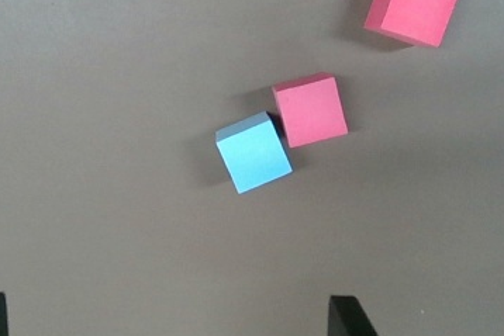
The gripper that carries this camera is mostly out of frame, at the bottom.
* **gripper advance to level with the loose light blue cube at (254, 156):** 39.3 cm.
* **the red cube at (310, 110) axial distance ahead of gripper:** 38.9 cm.
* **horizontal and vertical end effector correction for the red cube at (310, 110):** Right 11.9 cm, then up 3.9 cm.
